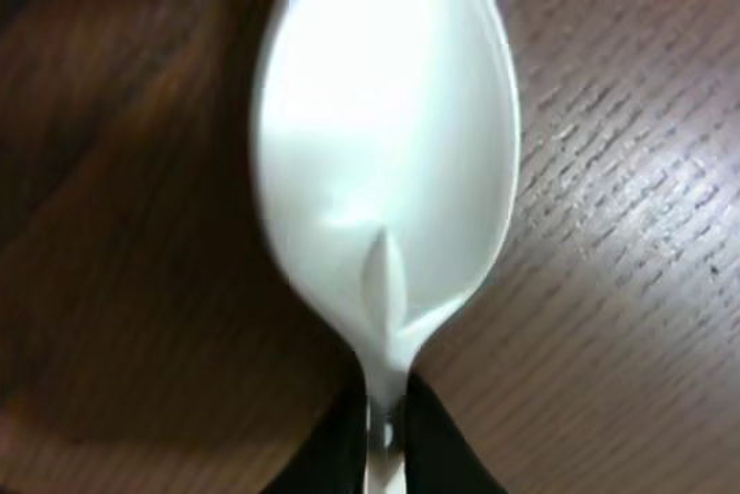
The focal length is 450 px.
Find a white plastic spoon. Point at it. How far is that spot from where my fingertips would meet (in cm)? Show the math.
Where the fingertips would meet: pixel (375, 405), depth ≈ 9.5 cm
White plastic spoon: pixel (385, 179), depth ≈ 7.7 cm
Ahead = object depth − fingertip depth = 7.7 − 9.5 = -1.8 cm
Right of the fingertips ≈ 0.2 cm
Down from the fingertips ≈ -4.5 cm
Total distance = √(ahead² + right² + down²) = √((-1.8)² + 0.2² + (-4.5)²) = 4.9 cm
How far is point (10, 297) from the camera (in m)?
0.09
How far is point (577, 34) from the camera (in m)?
0.07
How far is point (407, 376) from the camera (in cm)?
9.2
